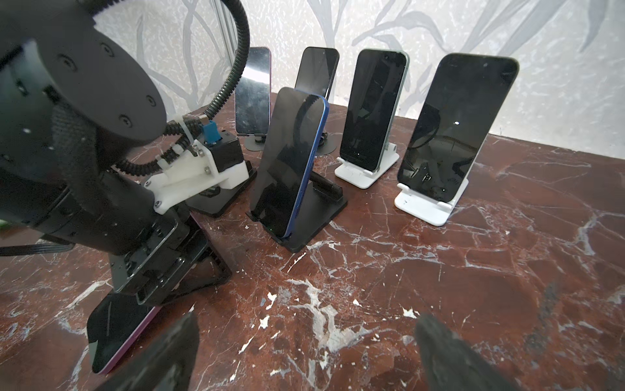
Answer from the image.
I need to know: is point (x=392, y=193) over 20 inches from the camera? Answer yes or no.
No
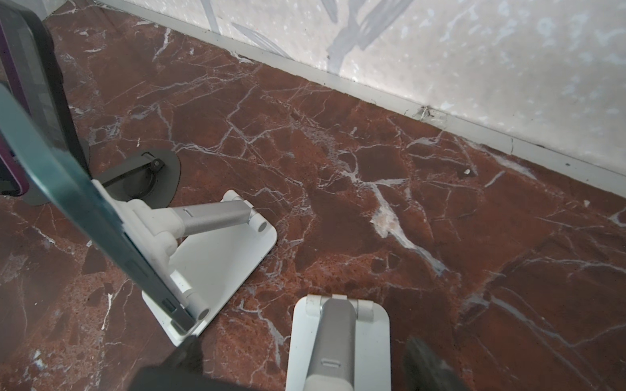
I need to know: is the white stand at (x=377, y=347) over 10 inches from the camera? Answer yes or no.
No
